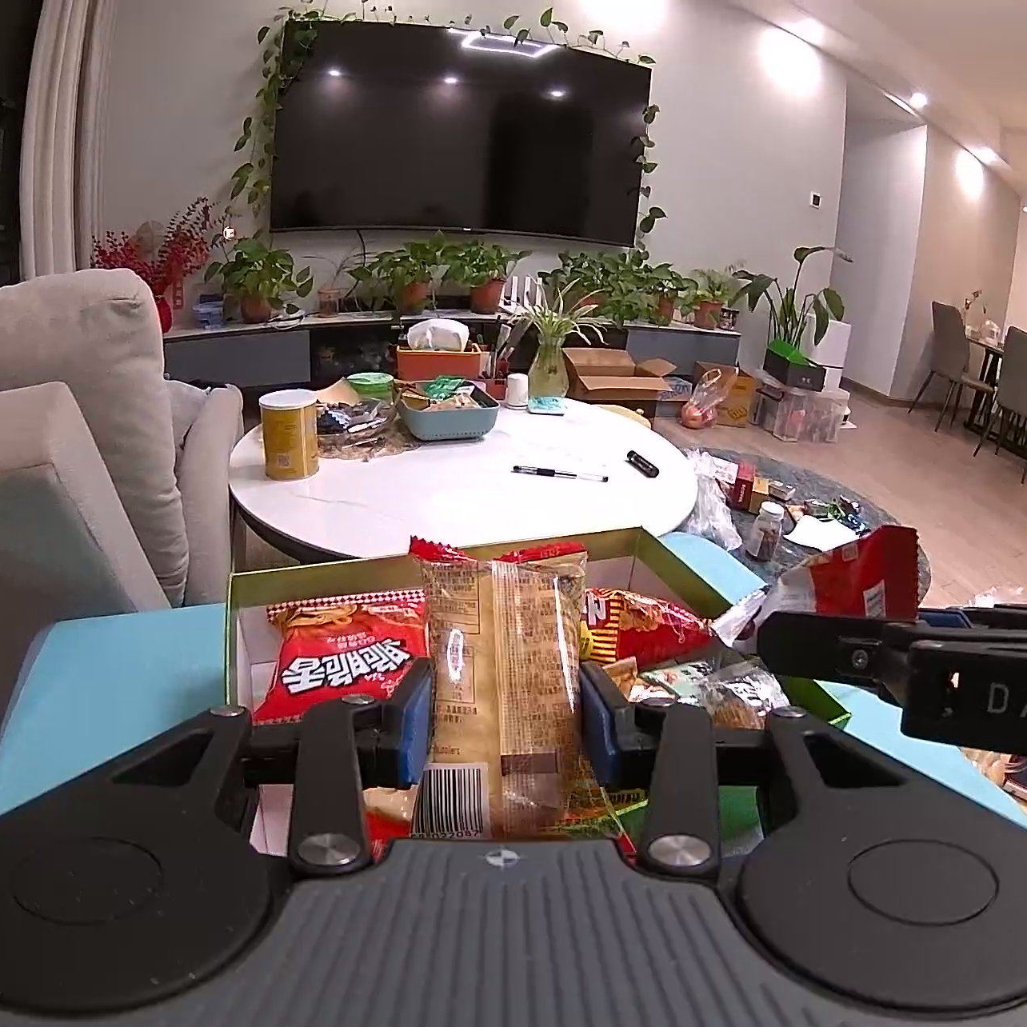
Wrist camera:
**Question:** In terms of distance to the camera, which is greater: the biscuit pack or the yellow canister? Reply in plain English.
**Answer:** I think the yellow canister.

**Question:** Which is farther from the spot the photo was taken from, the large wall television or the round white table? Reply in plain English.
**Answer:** The large wall television is deeper.

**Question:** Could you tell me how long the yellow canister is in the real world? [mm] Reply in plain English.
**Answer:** Maybe 132 mm.

